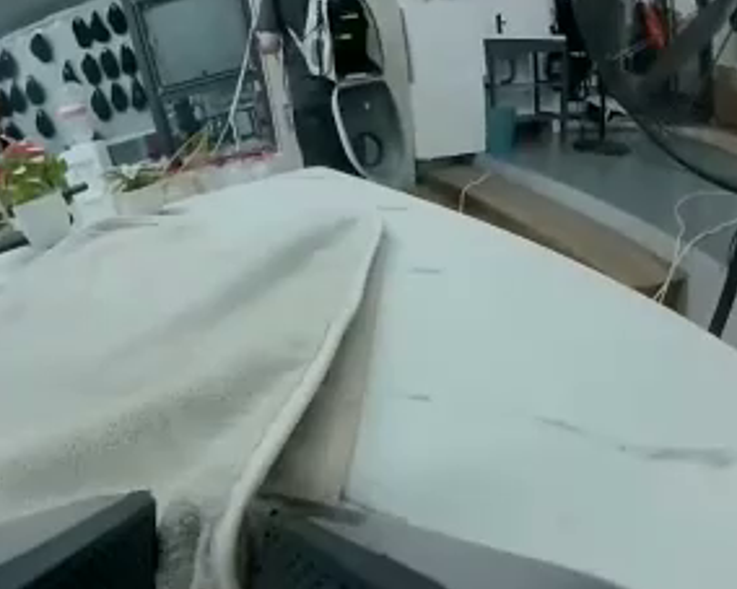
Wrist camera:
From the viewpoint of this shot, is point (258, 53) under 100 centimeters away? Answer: No.
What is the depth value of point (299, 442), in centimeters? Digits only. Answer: 14
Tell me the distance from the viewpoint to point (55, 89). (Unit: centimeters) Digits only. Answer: 236
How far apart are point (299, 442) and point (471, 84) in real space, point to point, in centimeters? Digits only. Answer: 294
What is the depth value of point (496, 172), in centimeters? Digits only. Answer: 261
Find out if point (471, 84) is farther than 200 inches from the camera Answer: No.
